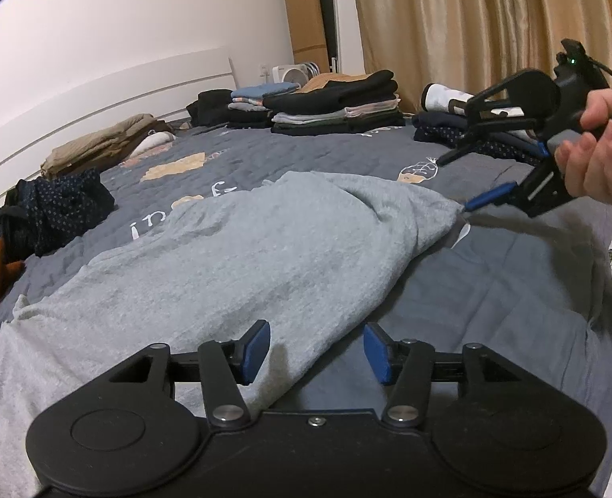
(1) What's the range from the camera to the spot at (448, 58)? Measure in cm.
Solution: 112.9 cm
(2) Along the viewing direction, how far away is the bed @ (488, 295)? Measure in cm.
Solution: 19.8 cm
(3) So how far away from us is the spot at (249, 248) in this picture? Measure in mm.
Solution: 257 mm
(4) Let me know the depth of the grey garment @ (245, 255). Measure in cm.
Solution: 25.0 cm
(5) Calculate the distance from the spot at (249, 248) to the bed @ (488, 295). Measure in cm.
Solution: 20.2 cm
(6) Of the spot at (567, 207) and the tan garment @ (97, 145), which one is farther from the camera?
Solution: the tan garment @ (97, 145)
